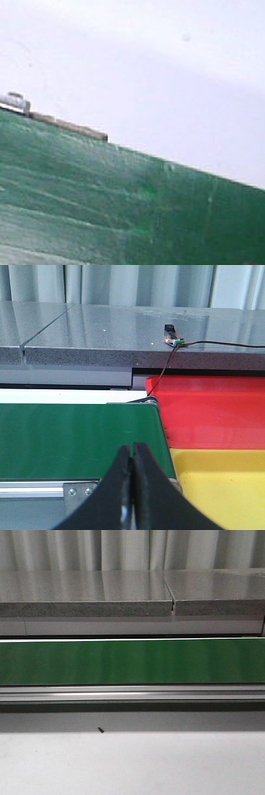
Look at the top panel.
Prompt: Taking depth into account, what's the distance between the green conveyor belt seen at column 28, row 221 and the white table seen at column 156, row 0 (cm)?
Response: Straight line: 16.5 cm.

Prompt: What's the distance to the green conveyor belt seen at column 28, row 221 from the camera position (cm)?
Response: 23.4 cm, roughly.

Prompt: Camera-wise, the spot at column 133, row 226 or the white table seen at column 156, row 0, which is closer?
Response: The spot at column 133, row 226 is in front.

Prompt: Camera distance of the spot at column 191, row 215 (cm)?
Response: Somewhere near 25.3 cm.

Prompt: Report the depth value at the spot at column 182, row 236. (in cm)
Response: It's roughly 25.0 cm from the lens.

